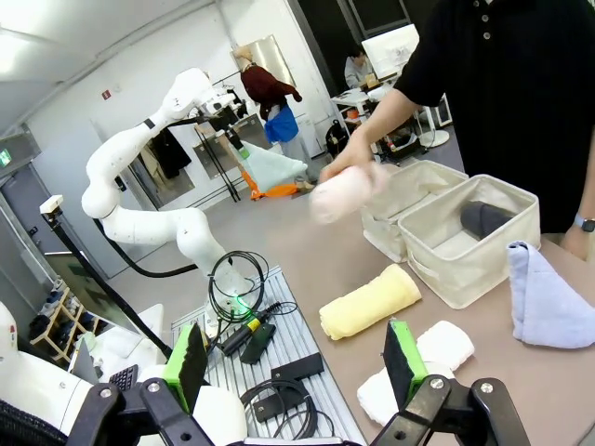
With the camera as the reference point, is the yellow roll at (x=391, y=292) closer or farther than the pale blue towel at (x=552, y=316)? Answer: farther
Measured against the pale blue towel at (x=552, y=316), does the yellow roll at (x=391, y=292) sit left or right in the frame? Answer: left
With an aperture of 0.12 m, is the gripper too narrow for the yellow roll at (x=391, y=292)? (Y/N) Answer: N
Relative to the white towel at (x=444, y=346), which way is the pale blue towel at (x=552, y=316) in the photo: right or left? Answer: right
